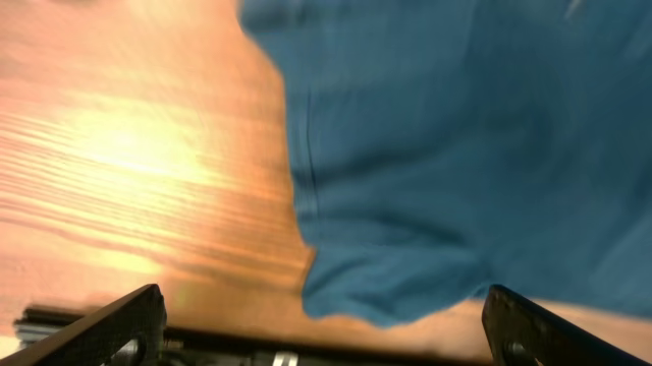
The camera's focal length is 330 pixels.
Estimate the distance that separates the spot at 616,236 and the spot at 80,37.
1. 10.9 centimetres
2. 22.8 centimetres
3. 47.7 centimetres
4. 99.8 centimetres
3
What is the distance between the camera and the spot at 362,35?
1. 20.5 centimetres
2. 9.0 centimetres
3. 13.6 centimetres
1
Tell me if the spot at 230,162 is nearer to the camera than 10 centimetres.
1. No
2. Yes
1
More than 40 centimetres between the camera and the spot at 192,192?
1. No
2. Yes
1
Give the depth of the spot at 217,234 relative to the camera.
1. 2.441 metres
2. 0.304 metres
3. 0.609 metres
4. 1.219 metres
2
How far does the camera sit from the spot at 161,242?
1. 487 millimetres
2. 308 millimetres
2
